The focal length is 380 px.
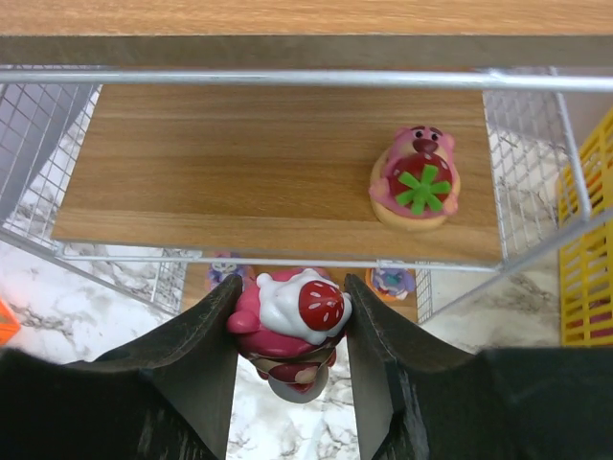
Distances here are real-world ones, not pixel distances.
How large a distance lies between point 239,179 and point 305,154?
47 mm

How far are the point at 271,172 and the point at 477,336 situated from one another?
342 millimetres

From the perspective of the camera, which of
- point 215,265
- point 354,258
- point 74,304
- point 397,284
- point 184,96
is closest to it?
point 354,258

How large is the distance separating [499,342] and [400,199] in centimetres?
34.5

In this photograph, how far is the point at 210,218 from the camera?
245 mm

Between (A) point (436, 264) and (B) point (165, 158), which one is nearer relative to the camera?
(A) point (436, 264)

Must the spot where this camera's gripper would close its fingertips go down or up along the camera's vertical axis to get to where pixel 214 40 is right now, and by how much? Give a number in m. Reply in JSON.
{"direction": "up", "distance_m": 0.061}

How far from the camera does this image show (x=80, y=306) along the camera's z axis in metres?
0.485

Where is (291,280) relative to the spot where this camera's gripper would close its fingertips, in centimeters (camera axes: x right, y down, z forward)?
(0.0, -0.4, -2.7)

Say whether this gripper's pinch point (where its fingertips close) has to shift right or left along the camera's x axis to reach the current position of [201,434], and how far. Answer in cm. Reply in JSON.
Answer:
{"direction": "left", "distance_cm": 1.9}

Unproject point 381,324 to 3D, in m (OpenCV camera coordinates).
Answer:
(0.018, 0.023, 0.092)

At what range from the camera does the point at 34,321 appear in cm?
48.1

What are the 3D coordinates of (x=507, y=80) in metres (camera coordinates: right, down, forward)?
(0.047, -0.036, 0.088)

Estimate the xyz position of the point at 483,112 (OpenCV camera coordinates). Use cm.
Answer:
(12.1, -8.3, 26.0)

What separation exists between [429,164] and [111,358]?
0.162 m

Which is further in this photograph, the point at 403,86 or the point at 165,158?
the point at 165,158

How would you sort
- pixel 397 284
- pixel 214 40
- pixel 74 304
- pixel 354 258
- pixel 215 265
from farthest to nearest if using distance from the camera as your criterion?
1. pixel 74 304
2. pixel 215 265
3. pixel 397 284
4. pixel 354 258
5. pixel 214 40

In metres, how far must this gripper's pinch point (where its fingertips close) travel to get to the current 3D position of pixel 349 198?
0.107

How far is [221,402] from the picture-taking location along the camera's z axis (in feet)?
0.354

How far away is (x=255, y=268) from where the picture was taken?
0.468 meters

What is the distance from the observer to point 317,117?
267 millimetres

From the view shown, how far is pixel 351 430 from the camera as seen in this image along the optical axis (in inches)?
16.52

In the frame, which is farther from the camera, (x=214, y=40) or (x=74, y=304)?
(x=74, y=304)

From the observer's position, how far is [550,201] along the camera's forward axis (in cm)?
50.5

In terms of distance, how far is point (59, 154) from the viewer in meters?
0.571

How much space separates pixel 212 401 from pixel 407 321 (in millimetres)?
54

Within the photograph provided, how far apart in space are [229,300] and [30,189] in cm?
58.0
